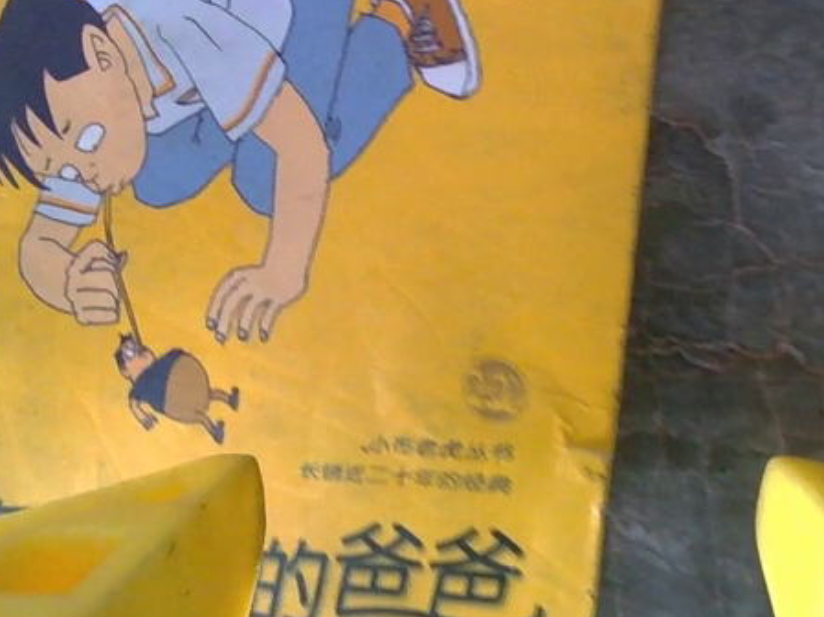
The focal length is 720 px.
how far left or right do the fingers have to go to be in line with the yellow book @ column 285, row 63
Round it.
Left 3 centimetres
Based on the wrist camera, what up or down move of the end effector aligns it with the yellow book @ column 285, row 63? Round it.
Up 5 centimetres
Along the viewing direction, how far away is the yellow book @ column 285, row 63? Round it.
About 11 centimetres
